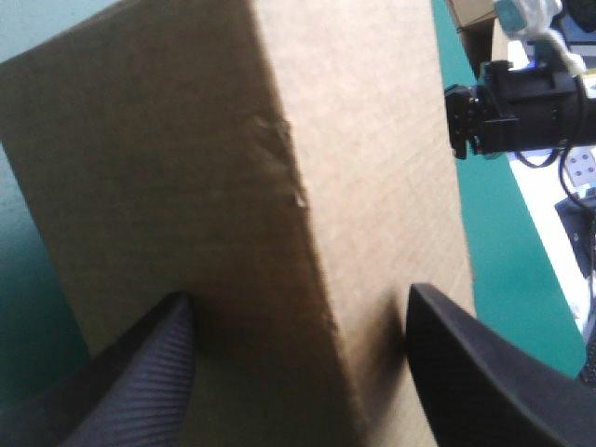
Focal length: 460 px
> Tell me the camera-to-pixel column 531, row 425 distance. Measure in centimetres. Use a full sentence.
Measured from the camera, pixel column 531, row 425 is 6.2 cm away.
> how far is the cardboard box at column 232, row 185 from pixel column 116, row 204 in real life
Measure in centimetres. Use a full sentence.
Taking depth into account, pixel column 116, row 204 and the cardboard box at column 232, row 185 are 4.0 cm apart.
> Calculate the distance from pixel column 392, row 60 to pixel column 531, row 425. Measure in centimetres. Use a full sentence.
The distance from pixel column 392, row 60 to pixel column 531, row 425 is 10.6 cm.
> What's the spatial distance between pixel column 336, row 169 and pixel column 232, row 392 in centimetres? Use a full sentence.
Pixel column 336, row 169 and pixel column 232, row 392 sit about 6.5 cm from each other.
